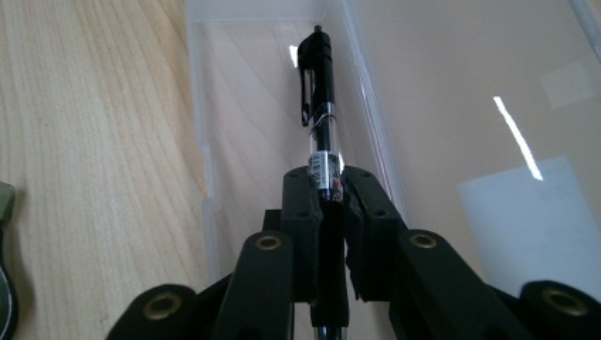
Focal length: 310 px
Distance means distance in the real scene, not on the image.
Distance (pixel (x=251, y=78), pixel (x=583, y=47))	21.2 cm
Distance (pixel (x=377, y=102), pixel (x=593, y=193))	12.6 cm
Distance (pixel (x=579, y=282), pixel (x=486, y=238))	5.0 cm
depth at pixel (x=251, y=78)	14.8 cm
